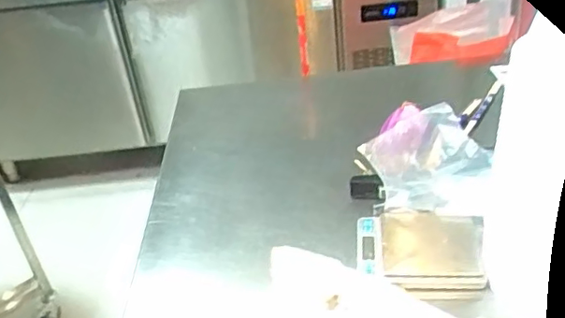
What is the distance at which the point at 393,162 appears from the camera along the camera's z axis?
72.0 cm

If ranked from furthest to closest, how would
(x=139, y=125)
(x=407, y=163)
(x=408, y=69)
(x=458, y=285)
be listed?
(x=139, y=125)
(x=408, y=69)
(x=407, y=163)
(x=458, y=285)

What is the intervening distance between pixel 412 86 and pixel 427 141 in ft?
1.167

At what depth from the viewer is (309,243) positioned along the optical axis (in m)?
0.664

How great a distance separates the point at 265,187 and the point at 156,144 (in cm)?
165.1

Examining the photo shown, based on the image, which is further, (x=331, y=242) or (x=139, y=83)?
(x=139, y=83)

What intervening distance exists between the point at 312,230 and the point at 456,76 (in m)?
0.513

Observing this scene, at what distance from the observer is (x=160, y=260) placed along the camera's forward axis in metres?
0.691

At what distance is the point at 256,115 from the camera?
98.9 centimetres

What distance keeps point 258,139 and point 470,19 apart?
1.992ft

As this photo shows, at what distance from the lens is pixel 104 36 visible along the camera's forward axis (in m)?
2.051

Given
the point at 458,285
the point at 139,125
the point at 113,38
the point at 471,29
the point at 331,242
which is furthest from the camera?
the point at 139,125

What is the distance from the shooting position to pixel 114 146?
2.395m

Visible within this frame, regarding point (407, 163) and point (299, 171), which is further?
point (299, 171)

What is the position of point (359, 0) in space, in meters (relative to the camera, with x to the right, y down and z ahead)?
(0.245, -0.503, 1.877)

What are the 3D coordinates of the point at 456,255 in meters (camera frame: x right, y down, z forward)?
(0.179, 0.099, 0.607)

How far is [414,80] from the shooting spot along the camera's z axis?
106.3cm

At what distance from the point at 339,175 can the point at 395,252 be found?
176 mm

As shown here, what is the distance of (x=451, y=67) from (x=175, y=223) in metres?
0.591

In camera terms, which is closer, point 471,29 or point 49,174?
point 471,29

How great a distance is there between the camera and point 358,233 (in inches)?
25.92

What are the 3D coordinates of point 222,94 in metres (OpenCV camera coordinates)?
(-0.106, -0.113, 1.039)

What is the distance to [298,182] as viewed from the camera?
80.3 cm
